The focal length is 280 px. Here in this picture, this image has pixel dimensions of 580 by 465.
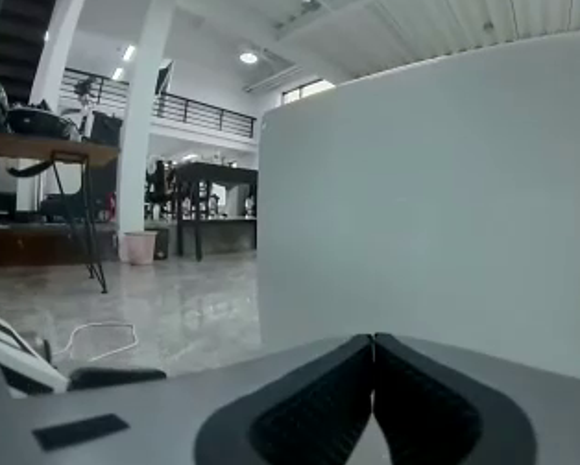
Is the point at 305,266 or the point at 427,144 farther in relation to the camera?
the point at 305,266

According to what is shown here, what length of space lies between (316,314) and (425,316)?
0.152m

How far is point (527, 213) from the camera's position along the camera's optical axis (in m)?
0.173

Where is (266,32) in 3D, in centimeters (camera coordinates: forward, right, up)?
(342.1, -46.1, 275.1)

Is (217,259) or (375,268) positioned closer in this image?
(375,268)

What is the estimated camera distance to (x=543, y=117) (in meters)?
0.152

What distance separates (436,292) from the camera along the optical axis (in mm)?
242

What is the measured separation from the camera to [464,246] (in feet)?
0.714

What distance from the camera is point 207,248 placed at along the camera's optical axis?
3.383m

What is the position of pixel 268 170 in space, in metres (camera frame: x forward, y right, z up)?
(0.421, -0.034, 0.092)

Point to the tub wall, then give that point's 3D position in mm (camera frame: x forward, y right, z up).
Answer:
(569, 216), at (147, 213, 7)

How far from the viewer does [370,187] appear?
28.9cm

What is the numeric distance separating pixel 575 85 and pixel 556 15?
4.428 m

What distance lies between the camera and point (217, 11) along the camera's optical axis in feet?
9.557

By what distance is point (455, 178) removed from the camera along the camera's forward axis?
21.8 centimetres

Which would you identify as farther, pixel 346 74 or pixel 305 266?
pixel 346 74

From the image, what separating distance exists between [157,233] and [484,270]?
308.2 centimetres

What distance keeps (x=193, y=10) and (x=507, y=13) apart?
399.8 cm
